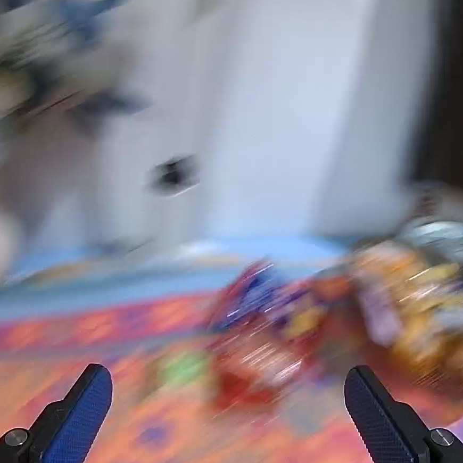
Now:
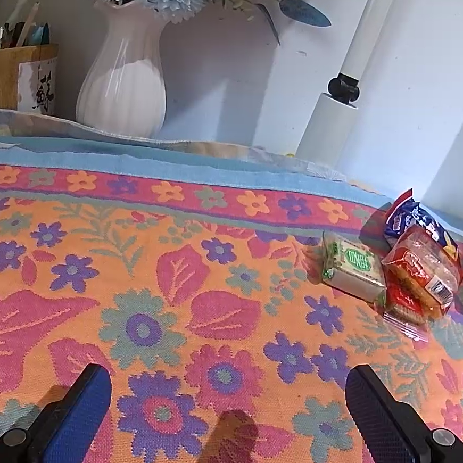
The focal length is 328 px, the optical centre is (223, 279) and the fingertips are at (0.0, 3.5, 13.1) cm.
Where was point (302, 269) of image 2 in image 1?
[138, 389]
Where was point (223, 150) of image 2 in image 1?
[68, 274]
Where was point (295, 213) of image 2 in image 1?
[135, 325]
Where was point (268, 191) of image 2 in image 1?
[110, 308]
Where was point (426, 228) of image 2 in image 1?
[266, 309]
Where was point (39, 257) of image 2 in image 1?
out of view
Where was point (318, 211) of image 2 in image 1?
[158, 315]
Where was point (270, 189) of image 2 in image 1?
[111, 305]
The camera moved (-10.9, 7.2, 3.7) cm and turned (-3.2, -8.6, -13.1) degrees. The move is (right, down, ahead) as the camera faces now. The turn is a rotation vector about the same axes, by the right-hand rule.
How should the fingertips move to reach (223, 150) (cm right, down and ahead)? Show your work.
In image 1: (68, 274)
Lens distortion: too large to triangulate
Depth by eye ≈ 32.5 cm
Right of the camera ≈ 0.0 cm
Down from the camera ≈ -13.5 cm
From the fingertips = (right, down, depth) - fingertips = (0.0, -13.5, 32.5) - (0.0, 3.5, 13.1) = (0.0, -17.0, 19.4) cm
Would the fingertips close on that exact spot? no
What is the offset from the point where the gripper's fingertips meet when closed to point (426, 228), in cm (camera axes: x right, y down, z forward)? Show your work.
In image 1: (266, 309)
Lens distortion: too large to triangulate
Depth by eye ≈ 26.4 cm
Right of the camera ≈ 19.1 cm
Down from the camera ≈ -4.8 cm
From the fingertips = (right, down, depth) - fingertips = (19.1, -4.8, 26.4) - (0.0, 3.5, 13.1) = (19.1, -8.3, 13.3) cm
Would the fingertips close on that exact spot? no
